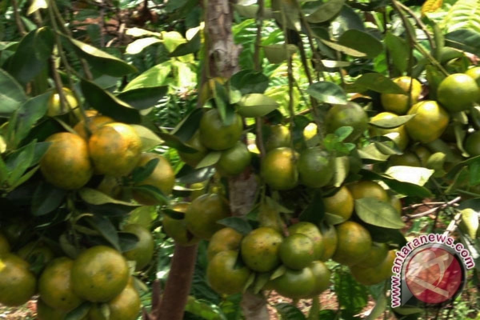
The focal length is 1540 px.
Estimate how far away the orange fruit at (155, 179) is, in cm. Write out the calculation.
Edge pixels: (153, 153), (153, 205)
Physical size ~ 7.7 cm
Size in pixels = 205 - 153 = 52 px
Depth = focal length * physical size / size in pixels = 1540 * 7.7 / 52 = 228.0 cm
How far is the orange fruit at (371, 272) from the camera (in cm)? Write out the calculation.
Edge pixels: (352, 275), (395, 256)
Physical size ~ 7.5 cm
Size in pixels = sqrt((395 - 352)**2 + (275 - 256)**2) = 47 px
Depth = focal length * physical size / size in pixels = 1540 * 7.5 / 47 = 245.7 cm
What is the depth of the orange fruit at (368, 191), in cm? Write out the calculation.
Edge pixels: (348, 189), (386, 191)
Physical size ~ 5.8 cm
Size in pixels = sqrt((386 - 348)**2 + (191 - 189)**2) = 38 px
Depth = focal length * physical size / size in pixels = 1540 * 5.8 / 38 = 235.1 cm
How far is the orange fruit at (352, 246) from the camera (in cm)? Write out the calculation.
Edge pixels: (350, 221), (350, 265)
Physical size ~ 6.7 cm
Size in pixels = 265 - 221 = 44 px
Depth = focal length * physical size / size in pixels = 1540 * 6.7 / 44 = 234.5 cm
